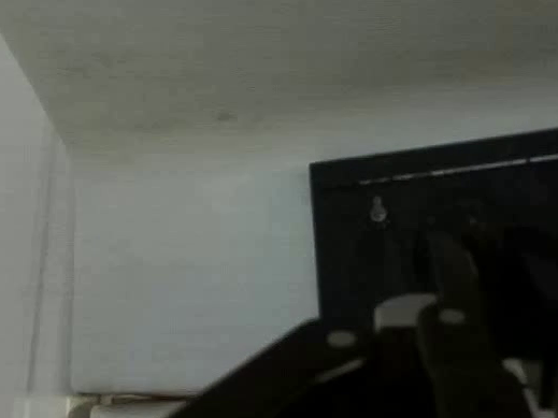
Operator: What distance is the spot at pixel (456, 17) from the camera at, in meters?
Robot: 0.165 m
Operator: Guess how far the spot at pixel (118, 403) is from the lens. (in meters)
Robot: 0.235 m
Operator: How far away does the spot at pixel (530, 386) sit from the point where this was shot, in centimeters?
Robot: 14.0 cm
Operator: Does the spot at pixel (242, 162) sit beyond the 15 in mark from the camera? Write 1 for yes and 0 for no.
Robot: 0
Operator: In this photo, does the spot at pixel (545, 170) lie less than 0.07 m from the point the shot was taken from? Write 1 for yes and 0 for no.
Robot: 0
